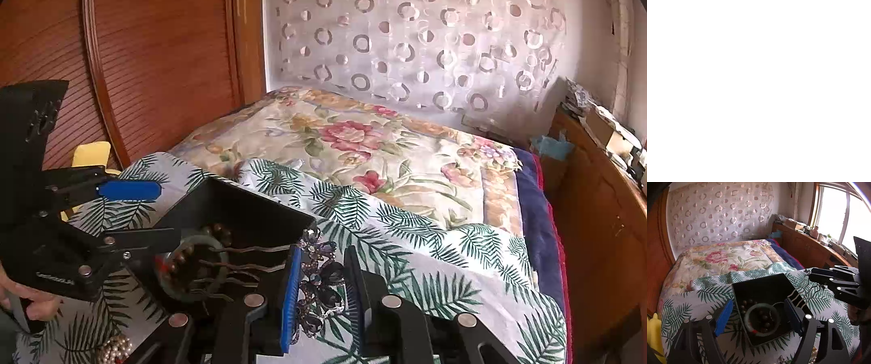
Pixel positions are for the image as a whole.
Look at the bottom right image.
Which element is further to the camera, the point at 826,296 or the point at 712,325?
the point at 826,296

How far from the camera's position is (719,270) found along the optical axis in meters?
0.676

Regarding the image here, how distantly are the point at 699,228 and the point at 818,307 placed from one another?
202.3cm

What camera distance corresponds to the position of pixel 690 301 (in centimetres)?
17.4

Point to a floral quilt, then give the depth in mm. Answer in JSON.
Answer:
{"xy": [725, 257], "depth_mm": 843}

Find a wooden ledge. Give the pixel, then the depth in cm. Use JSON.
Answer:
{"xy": [808, 240], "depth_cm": 116.0}

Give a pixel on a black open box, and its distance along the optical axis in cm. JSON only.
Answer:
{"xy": [759, 285], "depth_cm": 19.5}

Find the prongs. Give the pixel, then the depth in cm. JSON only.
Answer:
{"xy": [796, 297], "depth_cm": 17.4}

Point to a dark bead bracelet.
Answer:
(765, 317)

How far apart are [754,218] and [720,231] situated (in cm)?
77.1

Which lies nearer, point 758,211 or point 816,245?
point 816,245

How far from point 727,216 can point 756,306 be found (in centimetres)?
184.2

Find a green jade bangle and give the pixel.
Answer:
[750, 326]

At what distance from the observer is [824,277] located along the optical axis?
0.415 ft

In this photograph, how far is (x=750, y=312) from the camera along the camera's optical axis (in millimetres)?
164

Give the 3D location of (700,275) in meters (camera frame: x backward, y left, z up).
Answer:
(-0.605, 0.490, 0.013)

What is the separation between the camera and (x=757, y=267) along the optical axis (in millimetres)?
769

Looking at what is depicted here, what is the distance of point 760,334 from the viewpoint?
132 millimetres

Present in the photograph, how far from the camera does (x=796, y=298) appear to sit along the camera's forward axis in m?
0.174

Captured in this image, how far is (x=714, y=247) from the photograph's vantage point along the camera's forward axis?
100.1 cm

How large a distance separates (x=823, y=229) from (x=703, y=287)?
6.977ft

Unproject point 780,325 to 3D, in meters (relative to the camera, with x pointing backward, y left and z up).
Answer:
(-0.161, -0.046, -0.103)

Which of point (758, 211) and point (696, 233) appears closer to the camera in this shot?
point (696, 233)
